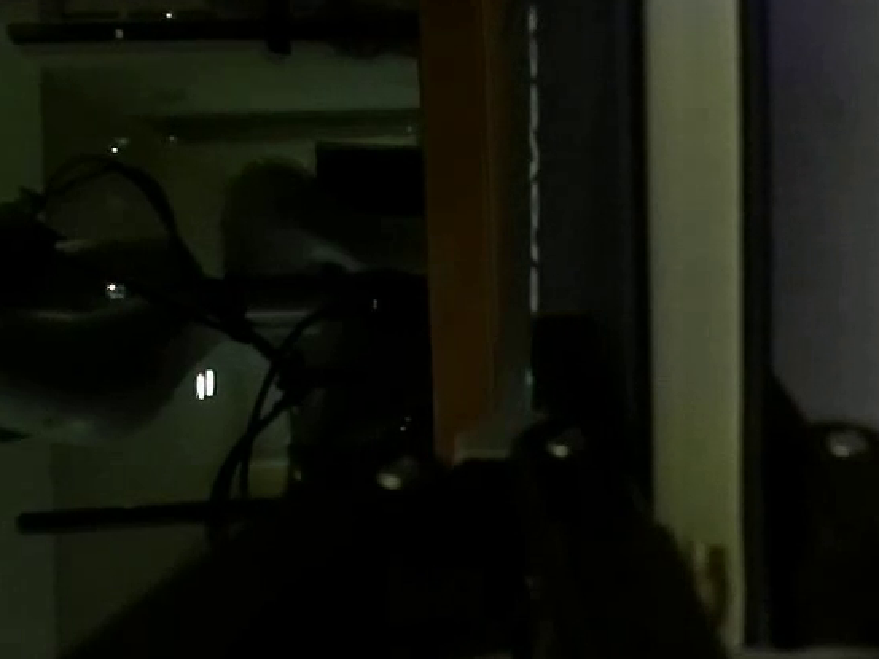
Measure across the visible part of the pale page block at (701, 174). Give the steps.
True size ≈ 1.0 cm
Opposite edges: (647, 175), (743, 174)
Size in the image = √((743 - 647)² + (175 - 174)²) = 96 px
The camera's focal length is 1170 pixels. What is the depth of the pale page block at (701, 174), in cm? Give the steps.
Distance = focal length × true size / size in the image = 1170 × 1.0 / 96 = 12.2 cm
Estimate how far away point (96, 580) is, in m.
4.16
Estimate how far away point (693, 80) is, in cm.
12.5
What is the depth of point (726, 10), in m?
0.13
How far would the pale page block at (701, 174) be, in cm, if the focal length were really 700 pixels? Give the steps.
Distance = focal length × true size / size in the image = 700 × 1.0 / 96 = 7.3 cm
